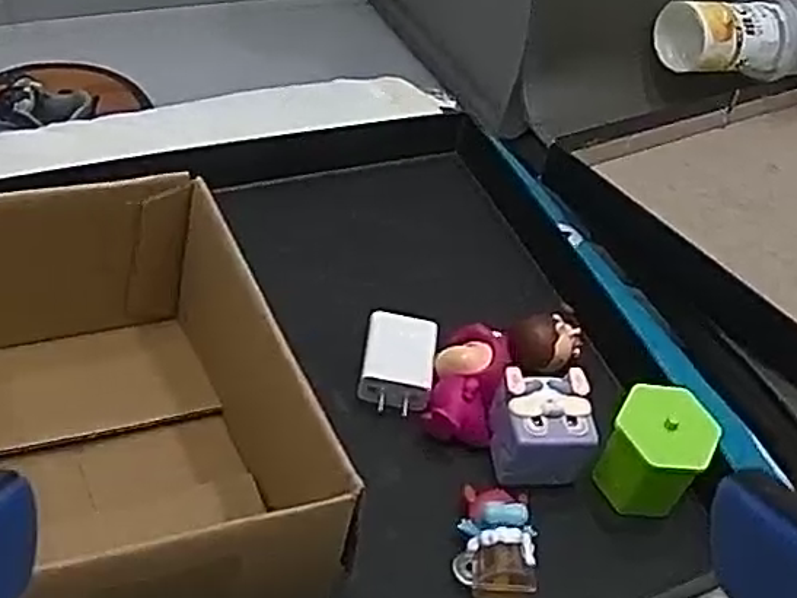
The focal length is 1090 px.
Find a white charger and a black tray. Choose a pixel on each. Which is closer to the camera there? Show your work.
White charger: at (399, 359), depth ≈ 56.3 cm
Black tray: at (509, 257), depth ≈ 66.6 cm
Compare the depths: 56.3 < 66.6
Closer: white charger
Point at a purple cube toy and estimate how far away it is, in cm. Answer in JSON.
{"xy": [545, 425], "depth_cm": 52.2}
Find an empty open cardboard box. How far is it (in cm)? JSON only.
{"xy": [101, 417], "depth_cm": 50.8}
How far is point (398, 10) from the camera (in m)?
1.84
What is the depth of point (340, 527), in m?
0.40
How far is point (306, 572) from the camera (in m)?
0.41
